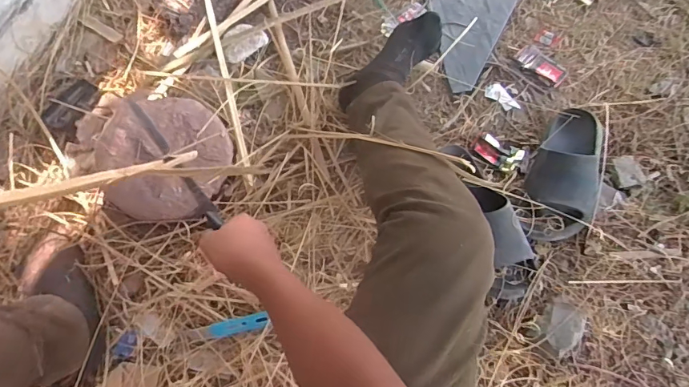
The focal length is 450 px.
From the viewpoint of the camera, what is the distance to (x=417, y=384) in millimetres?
427

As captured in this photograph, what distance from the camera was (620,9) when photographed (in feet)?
3.09

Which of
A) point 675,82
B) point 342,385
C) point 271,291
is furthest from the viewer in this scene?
point 675,82

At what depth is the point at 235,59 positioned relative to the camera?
0.89m

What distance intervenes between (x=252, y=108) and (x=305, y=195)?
0.21 metres

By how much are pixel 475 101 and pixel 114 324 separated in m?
0.77

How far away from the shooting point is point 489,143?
0.84m

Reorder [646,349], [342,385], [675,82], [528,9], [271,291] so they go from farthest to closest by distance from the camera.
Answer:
[528,9] → [675,82] → [646,349] → [271,291] → [342,385]

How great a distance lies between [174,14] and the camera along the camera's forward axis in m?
0.94

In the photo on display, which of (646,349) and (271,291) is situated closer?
(271,291)

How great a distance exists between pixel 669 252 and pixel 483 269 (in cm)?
47.1

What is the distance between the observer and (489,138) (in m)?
0.84

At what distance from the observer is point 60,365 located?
0.61 meters

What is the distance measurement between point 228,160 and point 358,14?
44.7 cm

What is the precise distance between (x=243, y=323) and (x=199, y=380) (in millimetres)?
107

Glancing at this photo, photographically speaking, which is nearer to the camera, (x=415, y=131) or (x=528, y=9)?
(x=415, y=131)

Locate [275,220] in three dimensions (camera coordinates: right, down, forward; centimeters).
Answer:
(-11.9, 4.7, 77.8)

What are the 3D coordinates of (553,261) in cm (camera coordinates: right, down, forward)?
(36.5, 11.9, 77.4)

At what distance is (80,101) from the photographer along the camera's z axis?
864 mm

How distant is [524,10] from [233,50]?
626mm

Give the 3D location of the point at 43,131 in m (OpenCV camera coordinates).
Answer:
(-0.557, -0.116, 0.844)

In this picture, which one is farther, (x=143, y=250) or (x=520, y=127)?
(x=520, y=127)

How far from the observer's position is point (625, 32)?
91.8 centimetres
